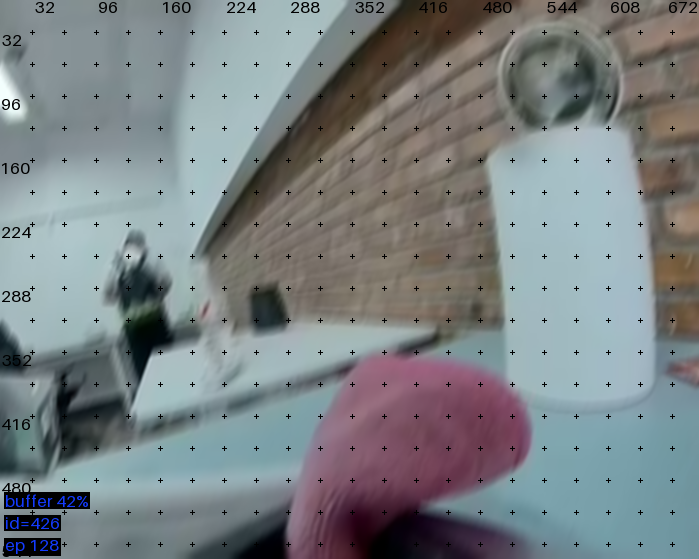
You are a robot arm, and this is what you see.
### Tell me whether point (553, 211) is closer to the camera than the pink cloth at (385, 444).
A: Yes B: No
B

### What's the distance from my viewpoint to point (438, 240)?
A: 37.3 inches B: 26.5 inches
B

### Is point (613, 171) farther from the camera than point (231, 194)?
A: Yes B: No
B

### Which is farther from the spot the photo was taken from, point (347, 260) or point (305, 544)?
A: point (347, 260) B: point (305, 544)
A

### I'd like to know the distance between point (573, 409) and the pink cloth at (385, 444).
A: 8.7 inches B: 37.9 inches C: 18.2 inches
A

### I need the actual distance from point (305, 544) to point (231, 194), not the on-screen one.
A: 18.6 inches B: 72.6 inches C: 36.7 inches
B

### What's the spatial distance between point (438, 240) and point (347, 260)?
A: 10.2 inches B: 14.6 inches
B

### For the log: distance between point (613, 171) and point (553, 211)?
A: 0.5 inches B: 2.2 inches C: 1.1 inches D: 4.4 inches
B

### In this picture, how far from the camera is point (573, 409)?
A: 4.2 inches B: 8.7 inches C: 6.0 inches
B

